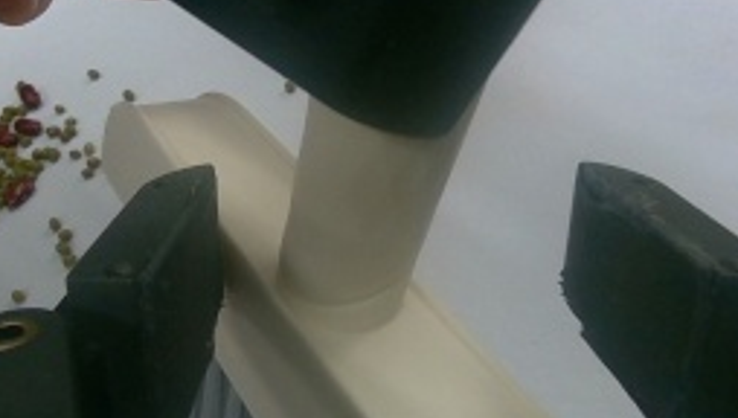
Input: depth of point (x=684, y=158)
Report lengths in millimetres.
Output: around 220 mm
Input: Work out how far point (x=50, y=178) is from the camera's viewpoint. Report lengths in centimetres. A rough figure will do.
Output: around 25 cm
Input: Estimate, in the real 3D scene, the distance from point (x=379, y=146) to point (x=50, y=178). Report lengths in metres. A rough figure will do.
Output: around 0.22 m
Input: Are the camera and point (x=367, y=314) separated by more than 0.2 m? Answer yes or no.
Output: no
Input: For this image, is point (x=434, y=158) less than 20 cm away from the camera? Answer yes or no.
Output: yes
